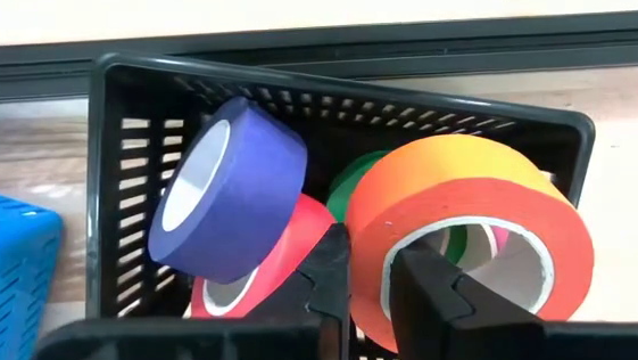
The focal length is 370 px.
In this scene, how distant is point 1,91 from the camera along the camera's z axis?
15.6cm

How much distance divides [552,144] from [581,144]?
0.42 inches

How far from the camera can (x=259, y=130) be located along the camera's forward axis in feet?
0.380

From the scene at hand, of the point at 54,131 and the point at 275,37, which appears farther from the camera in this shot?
the point at 54,131

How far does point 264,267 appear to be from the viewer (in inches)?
4.46

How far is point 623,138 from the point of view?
0.540 ft

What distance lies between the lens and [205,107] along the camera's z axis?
0.154m

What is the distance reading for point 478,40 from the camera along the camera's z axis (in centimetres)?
14.6

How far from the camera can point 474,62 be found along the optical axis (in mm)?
149

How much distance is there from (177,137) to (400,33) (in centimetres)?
10.1

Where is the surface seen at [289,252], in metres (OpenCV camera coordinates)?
(-0.009, 0.022, 0.113)

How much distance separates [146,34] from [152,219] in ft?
0.237

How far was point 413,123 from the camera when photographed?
0.465 feet

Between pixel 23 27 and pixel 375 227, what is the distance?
160 mm

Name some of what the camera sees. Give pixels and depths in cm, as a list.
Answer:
- purple roll (232, 186): 10.7 cm
- red roll (272, 260): 11.2 cm
- black basket (124, 180): 13.1 cm
- orange tape roll (465, 220): 8.4 cm

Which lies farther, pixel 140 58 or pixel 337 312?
pixel 140 58

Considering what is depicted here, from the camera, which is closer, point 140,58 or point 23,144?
point 140,58

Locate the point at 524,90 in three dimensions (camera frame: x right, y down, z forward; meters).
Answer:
(0.092, -0.040, 0.161)
